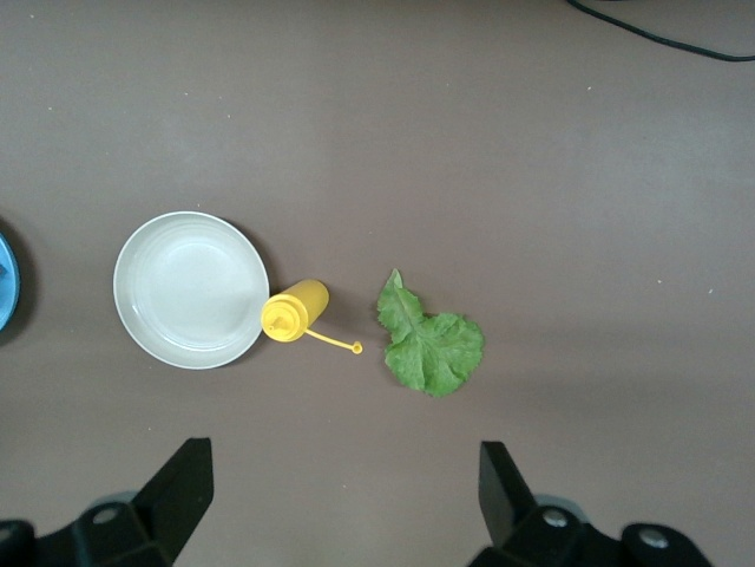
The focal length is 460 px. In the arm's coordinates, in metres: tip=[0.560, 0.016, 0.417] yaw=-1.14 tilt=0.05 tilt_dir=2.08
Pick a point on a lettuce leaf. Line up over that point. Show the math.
Lettuce leaf: at (433, 353)
Where the gripper would land: (384, 293)
Gap right in the picture ≈ 0.061 m
Gap up in the picture ≈ -0.076 m
Picture right, in the arm's axes = (cos(yaw), sin(yaw)) = (cos(-1.14), sin(-1.14)) = (0.418, -0.909)
Picture up, in the arm's axes = (-sin(yaw), cos(yaw)) = (0.909, 0.418)
Move = gap right · picture right + gap up · picture up = 0.061 · (0.418, -0.909) + (-0.076) · (0.909, 0.418) = (-0.044, -0.087) m
New position = tip + move = (0.560, 0.016) + (-0.044, -0.087) = (0.516, -0.071) m
Length of the move = √((-0.044)² + (-0.087)²) = 0.097 m
Already lined up (within 0.02 m)? 0.097 ≥ 0.02, so no
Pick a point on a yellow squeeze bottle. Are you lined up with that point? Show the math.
Yellow squeeze bottle: at (289, 312)
Where the gripper would land: (384, 293)
Gap right in the picture ≈ -0.086 m
Gap up in the picture ≈ 0.003 m
Picture right, in the arm's axes = (cos(yaw), sin(yaw)) = (cos(-1.14), sin(-1.14)) = (0.418, -0.909)
Picture up, in the arm's axes = (-sin(yaw), cos(yaw)) = (0.909, 0.418)
Move = gap right · picture right + gap up · picture up = -0.086 · (0.418, -0.909) + 0.003 · (0.909, 0.418) = (-0.033, 0.079) m
New position = tip + move = (0.560, 0.016) + (-0.033, 0.079) = (0.527, 0.095) m
Length of the move = √((-0.033)² + 0.079²) = 0.086 m
Lined up (within 0.02 m)? 0.086 ≥ 0.02, so no
